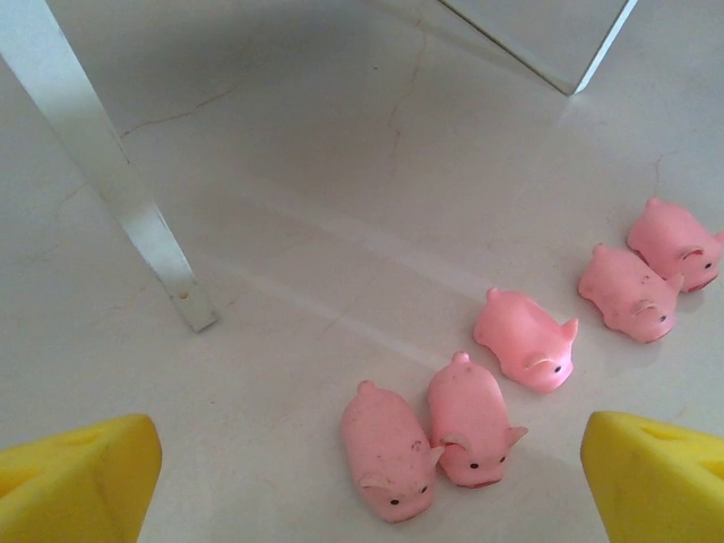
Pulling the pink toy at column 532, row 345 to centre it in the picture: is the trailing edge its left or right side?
Right
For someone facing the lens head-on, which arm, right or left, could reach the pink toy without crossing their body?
Left
